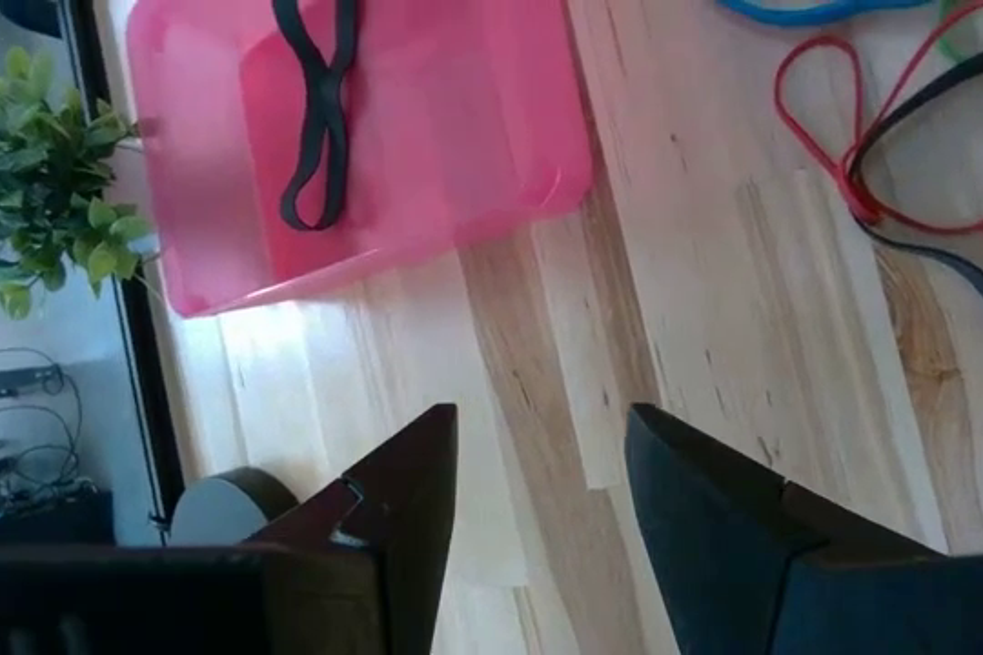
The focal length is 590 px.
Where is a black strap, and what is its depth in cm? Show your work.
Position in the image: (323, 120)
Opposite edges: (315, 44), (315, 230)
Span in the image = 230 − 44 = 186 px
Real span ≈ 10.4 cm
Depth = focal length × real span / span in the image = 590 × 10.4 / 186 = 33.0 cm
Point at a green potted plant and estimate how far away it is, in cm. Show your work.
Position in the image: (11, 173)
Opposite edges: (10, 52), (38, 296)
Span in the image = √((38 − 10)² + (296 − 52)²) = 246 px
Real span ≈ 14.7 cm
Depth = focal length × real span / span in the image = 590 × 14.7 / 246 = 35.3 cm
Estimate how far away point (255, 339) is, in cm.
40.7
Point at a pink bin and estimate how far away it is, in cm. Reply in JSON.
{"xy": [468, 137], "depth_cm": 29.4}
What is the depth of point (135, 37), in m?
0.35
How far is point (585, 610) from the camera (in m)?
0.28
